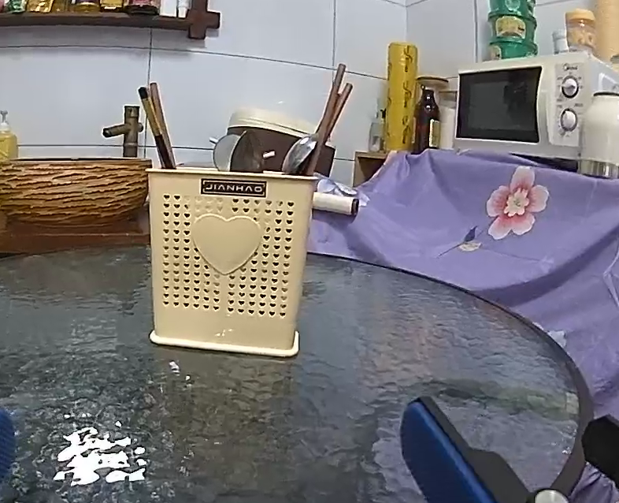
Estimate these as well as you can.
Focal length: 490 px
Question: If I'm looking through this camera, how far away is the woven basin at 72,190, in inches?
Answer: 35.4 in

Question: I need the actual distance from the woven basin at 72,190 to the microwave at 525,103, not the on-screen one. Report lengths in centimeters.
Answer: 106.6 cm

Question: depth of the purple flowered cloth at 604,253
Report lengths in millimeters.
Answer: 742 mm

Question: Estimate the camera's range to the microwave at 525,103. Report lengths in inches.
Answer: 42.2 in

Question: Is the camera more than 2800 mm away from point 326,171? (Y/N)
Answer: N

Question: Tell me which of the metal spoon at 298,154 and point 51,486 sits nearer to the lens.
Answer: point 51,486

